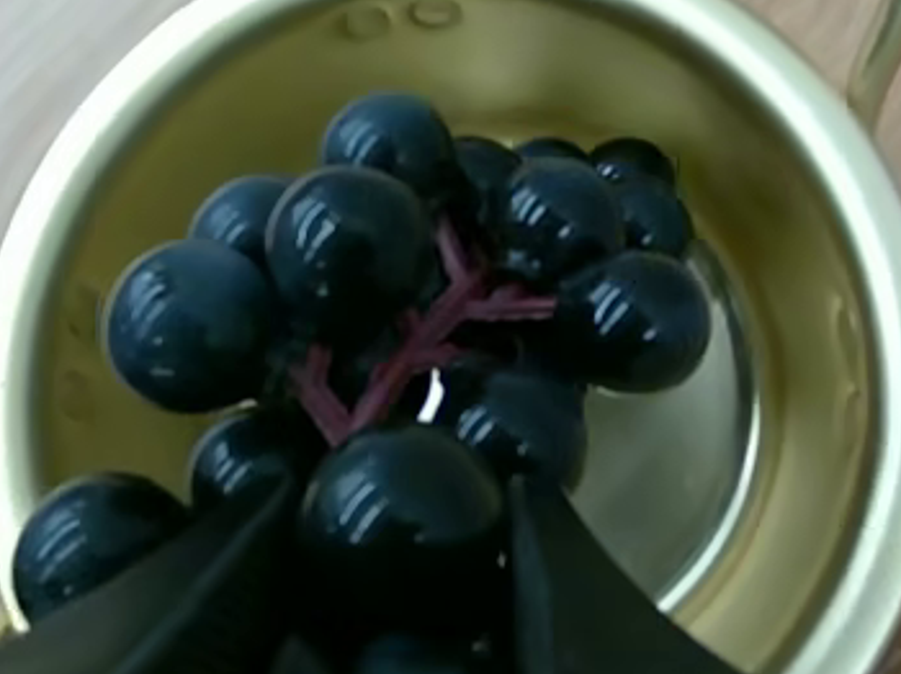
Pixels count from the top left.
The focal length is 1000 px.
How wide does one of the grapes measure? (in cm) 2.1 centimetres
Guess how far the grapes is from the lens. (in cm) 12.4 centimetres
